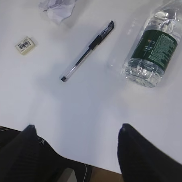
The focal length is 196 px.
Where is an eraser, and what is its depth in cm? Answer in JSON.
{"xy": [25, 45], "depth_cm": 38.9}
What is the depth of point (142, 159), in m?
0.081
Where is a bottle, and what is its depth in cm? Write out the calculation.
Location: (154, 46)
Opposite edges: (143, 32), (175, 49)
Size in pixels = sqrt((175 - 143)^2 + (49 - 32)^2) = 36 px
Actual size: about 6.0 cm
Distance = focal length * actual size / size in pixels = 196 * 6.0 / 36 = 32.7 cm
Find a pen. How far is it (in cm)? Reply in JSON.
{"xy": [88, 52], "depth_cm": 38.0}
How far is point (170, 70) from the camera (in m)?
0.361
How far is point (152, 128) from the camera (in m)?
0.349
